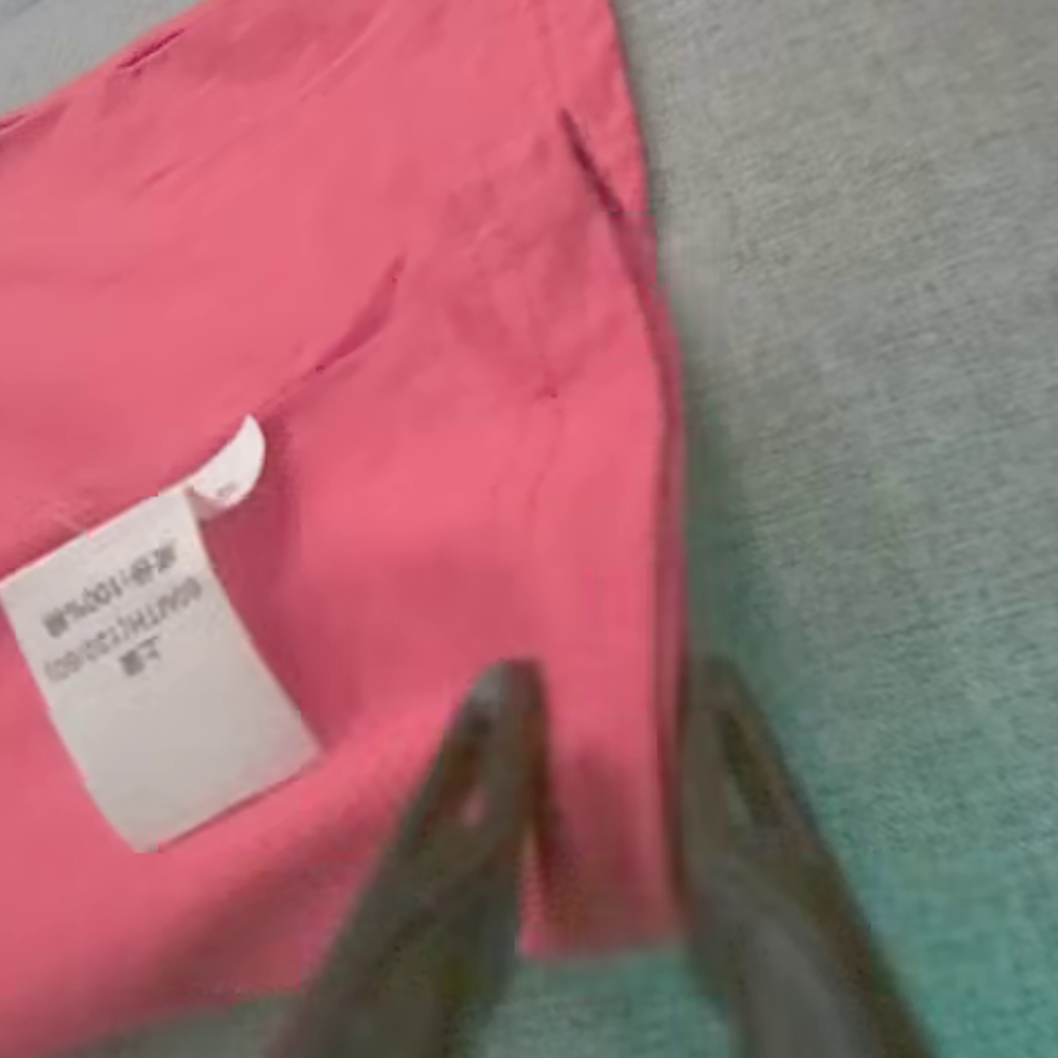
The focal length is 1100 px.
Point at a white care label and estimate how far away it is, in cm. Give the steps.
Position in the image: (174, 718)
Endpoints: (122, 514), (269, 787)
Size in pixels = √((269 − 122)² + (787 − 514)²) = 310 px
Physical size ≈ 3.5 cm
Distance from the camera = focal length × physical size / size in pixels = 1100 × 3.5 / 310 = 12.4 cm
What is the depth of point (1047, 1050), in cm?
11.0
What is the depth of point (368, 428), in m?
0.160
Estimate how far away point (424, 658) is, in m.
0.136
